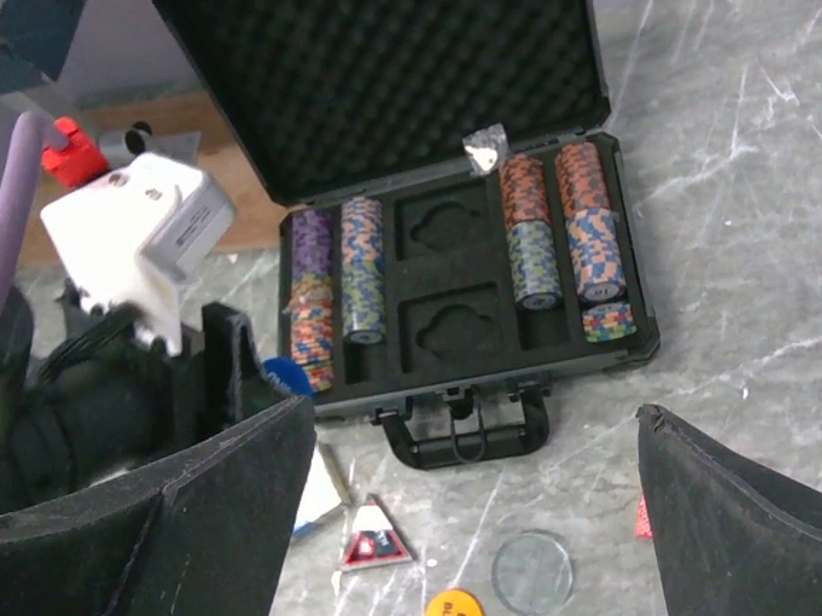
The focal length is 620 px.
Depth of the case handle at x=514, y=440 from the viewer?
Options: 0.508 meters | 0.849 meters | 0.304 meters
0.508 meters
